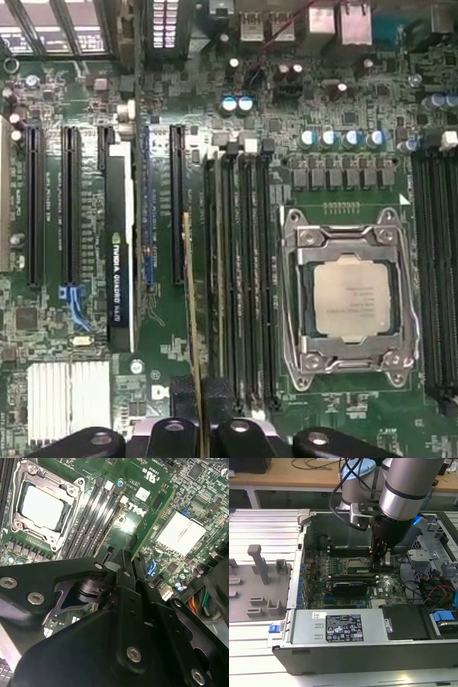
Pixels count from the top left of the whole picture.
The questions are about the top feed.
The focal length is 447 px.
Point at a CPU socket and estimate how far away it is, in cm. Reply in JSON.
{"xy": [349, 296], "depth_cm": 24.9}
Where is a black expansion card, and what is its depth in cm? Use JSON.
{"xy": [119, 253], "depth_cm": 18.5}
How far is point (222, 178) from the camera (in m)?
0.25
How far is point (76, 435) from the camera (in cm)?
10.7
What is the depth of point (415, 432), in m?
0.25
